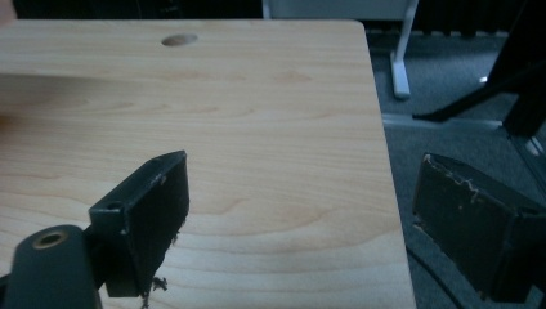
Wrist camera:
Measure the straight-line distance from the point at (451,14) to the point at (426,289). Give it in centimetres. 142.9
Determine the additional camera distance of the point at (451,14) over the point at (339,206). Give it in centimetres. 129.2
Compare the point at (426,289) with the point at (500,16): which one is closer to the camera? point at (426,289)
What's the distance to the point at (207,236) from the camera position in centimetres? 15.6
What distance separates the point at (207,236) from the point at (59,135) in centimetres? 17.1
